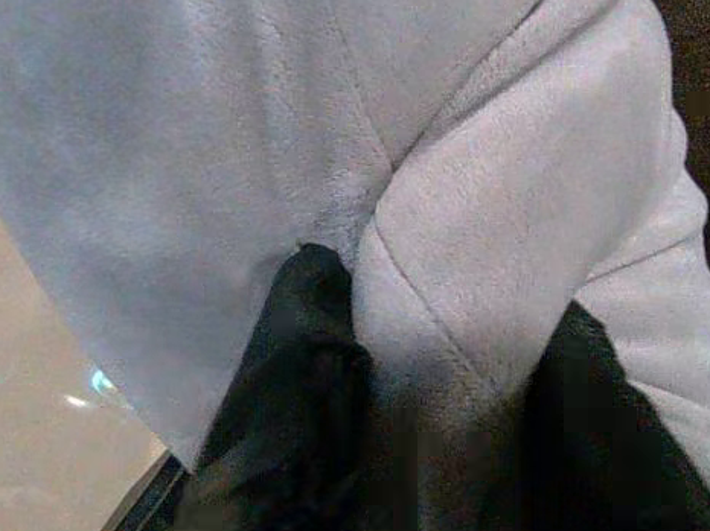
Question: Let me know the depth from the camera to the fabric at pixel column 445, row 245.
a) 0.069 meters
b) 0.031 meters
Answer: a

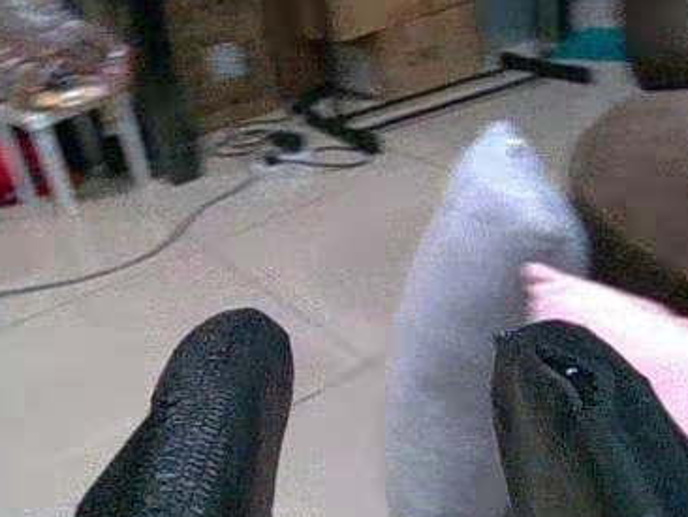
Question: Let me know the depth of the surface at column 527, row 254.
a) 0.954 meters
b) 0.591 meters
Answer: b

